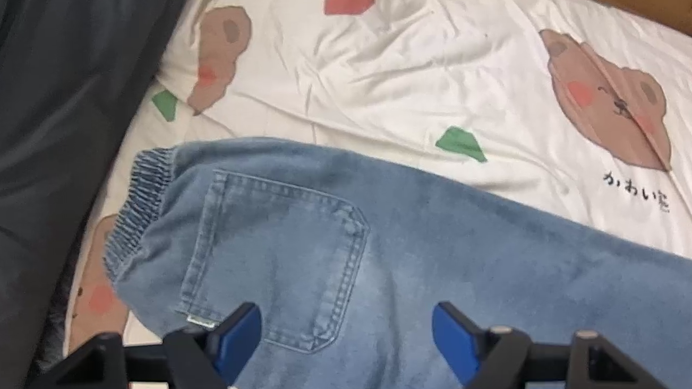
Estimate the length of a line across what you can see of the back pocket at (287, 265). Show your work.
Physical size ≈ 15.2 cm
Edges: (197, 239), (353, 284)
Size in pixels = √((353 − 197)² + (284 − 239)²) = 162 px
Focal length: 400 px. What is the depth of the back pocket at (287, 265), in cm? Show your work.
Depth = focal length × physical size ÷ size in pixels = 400 × 15.2 ÷ 162 = 37.5 cm
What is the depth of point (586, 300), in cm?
32.5
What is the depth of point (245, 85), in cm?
44.6
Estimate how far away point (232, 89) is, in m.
0.447
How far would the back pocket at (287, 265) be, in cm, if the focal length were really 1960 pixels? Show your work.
Depth = focal length × physical size ÷ size in pixels = 1960 × 15.2 ÷ 162 = 183.9 cm
